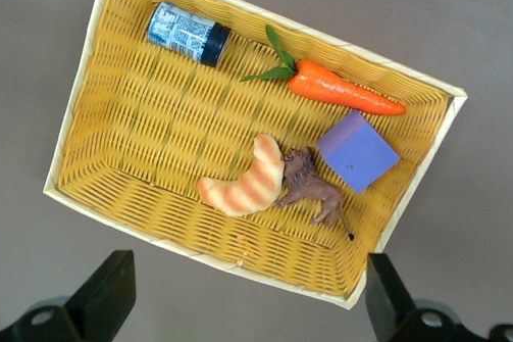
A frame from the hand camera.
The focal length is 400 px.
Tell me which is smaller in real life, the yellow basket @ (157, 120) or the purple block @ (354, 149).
purple block

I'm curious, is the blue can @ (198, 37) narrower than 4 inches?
yep

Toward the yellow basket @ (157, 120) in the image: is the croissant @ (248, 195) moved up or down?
up

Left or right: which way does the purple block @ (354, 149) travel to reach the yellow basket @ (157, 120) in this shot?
left

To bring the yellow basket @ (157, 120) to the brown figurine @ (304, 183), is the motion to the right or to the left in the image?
right

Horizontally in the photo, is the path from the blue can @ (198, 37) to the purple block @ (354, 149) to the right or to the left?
right

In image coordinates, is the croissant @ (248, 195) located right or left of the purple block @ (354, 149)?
left

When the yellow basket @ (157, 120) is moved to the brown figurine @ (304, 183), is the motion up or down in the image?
down

